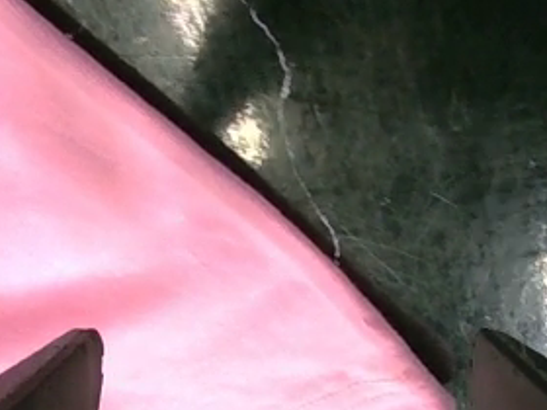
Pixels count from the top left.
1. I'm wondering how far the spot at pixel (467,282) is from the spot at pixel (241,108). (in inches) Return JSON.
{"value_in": 2.6}
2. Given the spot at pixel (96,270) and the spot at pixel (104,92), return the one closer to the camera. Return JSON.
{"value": "spot at pixel (104,92)"}
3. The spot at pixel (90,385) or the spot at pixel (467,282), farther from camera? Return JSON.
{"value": "spot at pixel (467,282)"}
